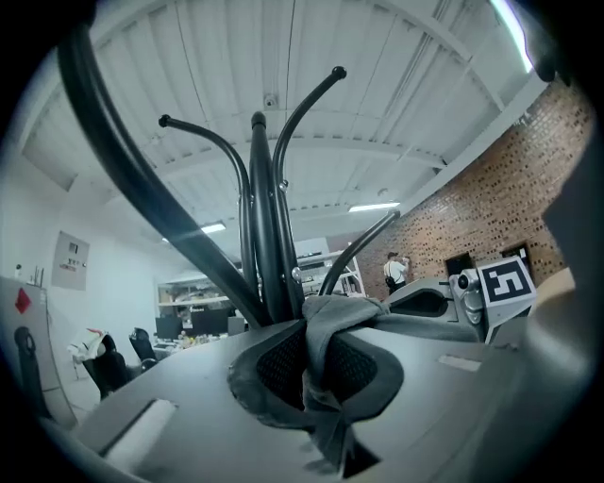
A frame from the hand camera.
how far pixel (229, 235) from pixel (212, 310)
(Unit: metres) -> 1.68 metres
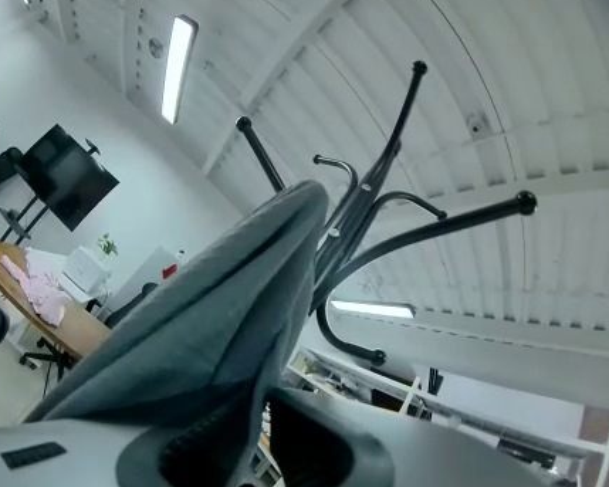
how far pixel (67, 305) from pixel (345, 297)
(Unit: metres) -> 3.57 metres
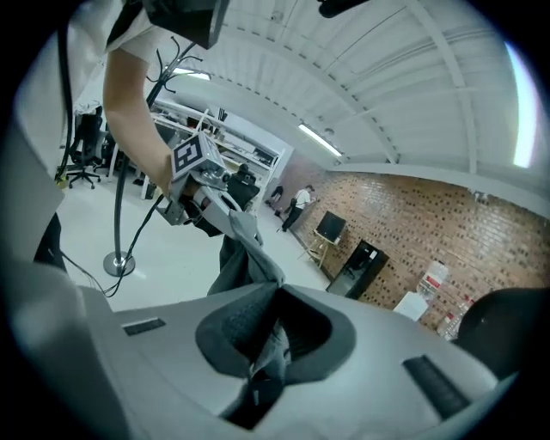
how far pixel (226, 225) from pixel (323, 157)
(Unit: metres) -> 4.12 metres
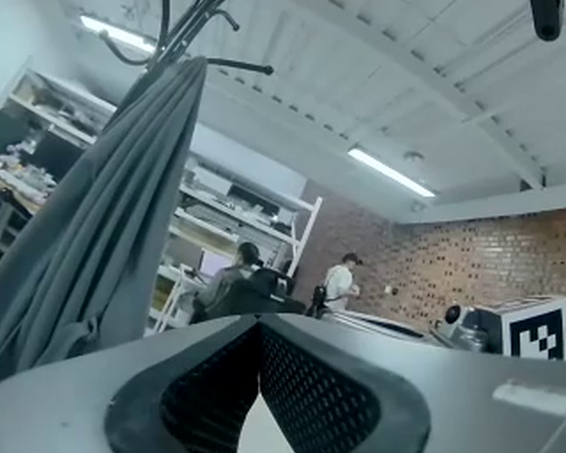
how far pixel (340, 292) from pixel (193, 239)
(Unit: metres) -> 2.08 metres
